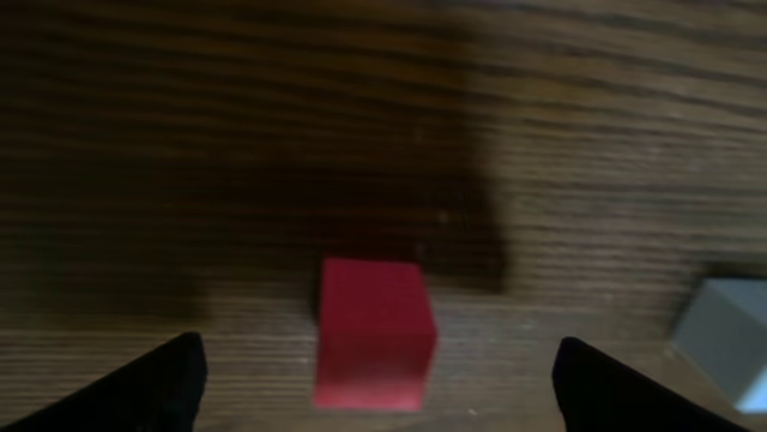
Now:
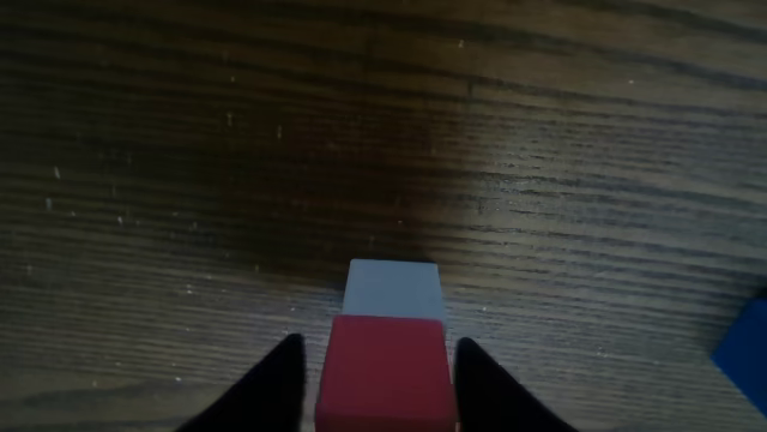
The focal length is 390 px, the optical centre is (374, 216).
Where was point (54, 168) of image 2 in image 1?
[445, 212]
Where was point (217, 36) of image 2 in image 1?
[680, 73]
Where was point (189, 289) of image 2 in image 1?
[531, 324]
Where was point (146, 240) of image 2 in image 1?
[510, 279]
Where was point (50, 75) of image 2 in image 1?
[487, 114]
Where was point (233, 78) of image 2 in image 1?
[676, 114]
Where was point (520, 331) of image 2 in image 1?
out of view
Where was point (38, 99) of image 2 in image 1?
[462, 140]
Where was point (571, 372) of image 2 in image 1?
out of view
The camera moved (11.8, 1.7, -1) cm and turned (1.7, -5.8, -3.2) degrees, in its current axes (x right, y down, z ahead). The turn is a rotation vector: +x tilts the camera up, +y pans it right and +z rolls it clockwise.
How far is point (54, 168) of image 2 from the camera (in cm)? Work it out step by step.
In image 1: (445, 212)
Lens distortion: small
Corrected for the turn = (445, 212) rotated by (-1.7, 5.8, 3.2) degrees = (486, 229)
Shift in x = 486 - 54 = 432 px
Pixels from centre = 486 - 374 = 112 px
Depth = (focal length · move right - pixels from centre · move ahead) / shift = (390 · 11.8 - 112 · (-1)) / 432 = (4602 - (-112)) / 432 = 4714 / 432 = 10.9 cm
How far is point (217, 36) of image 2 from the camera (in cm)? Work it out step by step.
In image 1: (680, 73)
Lens distortion: small
Corrected for the turn = (680, 73) rotated by (-1.7, 5.8, 3.2) degrees = (754, 93)
Shift in x = 754 - 217 = 537 px
Pixels from centre = 754 - 374 = 380 px
Depth = (focal length · move right - pixels from centre · move ahead) / shift = (390 · 11.8 - 380 · (-1)) / 537 = (4602 - (-380)) / 537 = 4982 / 537 = 9.3 cm
